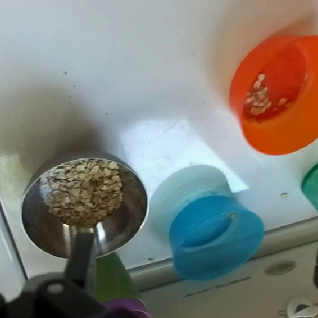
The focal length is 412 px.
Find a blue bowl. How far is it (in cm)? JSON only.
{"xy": [216, 242], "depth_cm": 54.2}
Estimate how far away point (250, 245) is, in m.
0.521
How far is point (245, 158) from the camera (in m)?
0.482
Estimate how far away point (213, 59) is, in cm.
39.7
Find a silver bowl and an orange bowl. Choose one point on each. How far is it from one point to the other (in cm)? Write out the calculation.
Silver bowl: at (131, 204), depth: about 41.7 cm
Orange bowl: at (317, 106), depth: about 42.1 cm
Gap in the image plane: about 21.4 cm
Depth gap = 42.1 - 41.7 = 0.4 cm
Distance = sqrt(gap in the image plane^2 + depth gap^2) = sqrt(21.4^2 + 0.4^2) = 21.4 cm
